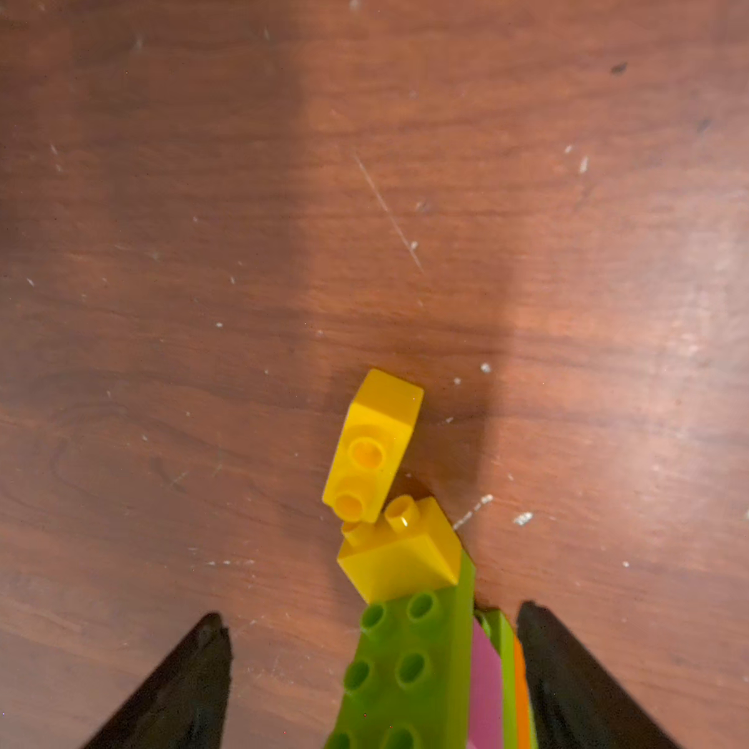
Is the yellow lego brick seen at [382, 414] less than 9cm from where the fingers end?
Yep

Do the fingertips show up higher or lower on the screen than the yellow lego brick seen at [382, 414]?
Lower

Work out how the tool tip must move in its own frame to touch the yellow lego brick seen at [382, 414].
Right: 0.1cm, up: 3.5cm, forward: 2.8cm

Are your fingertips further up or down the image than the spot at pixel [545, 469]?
Down

